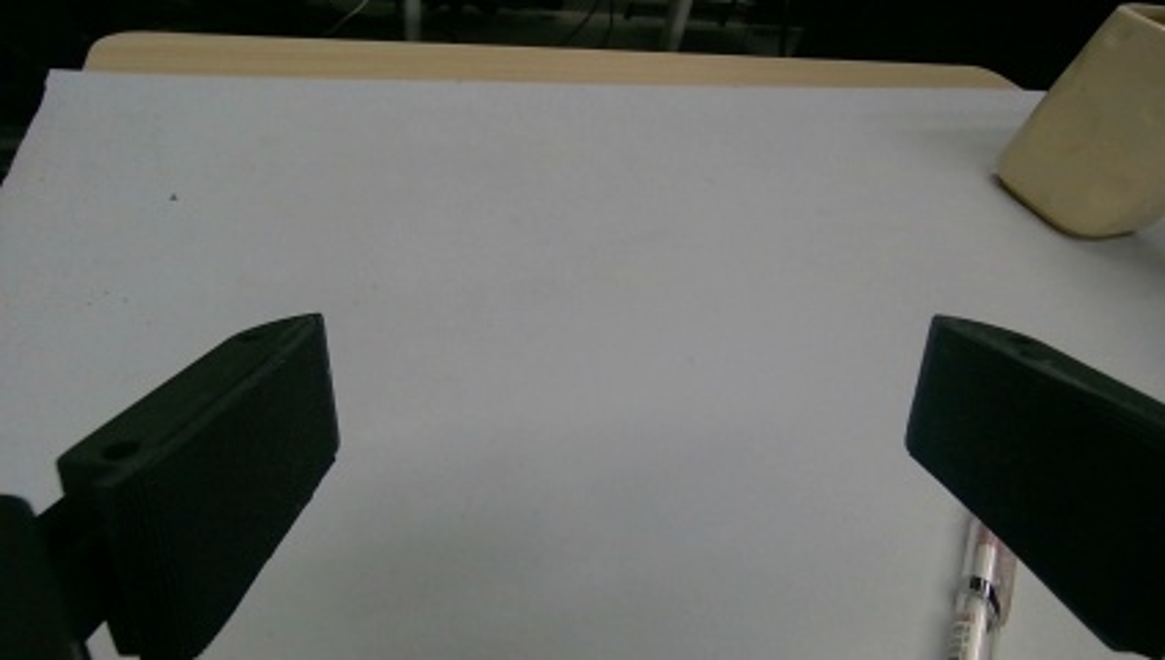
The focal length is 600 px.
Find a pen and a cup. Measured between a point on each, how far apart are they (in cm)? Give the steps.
Pen: at (987, 559), depth ≈ 20.4 cm
Cup: at (1081, 160), depth ≈ 35.5 cm
Difference across the image ≈ 24.1 cm
Depth difference = 35.5 - 20.4 = 15.1 cm
Distance = √(difference across the image² + depth difference²) = √(24.1² + 15.1²) = 28.4 cm
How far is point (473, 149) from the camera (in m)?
0.312
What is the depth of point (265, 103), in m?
0.304
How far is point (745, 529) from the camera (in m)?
0.195
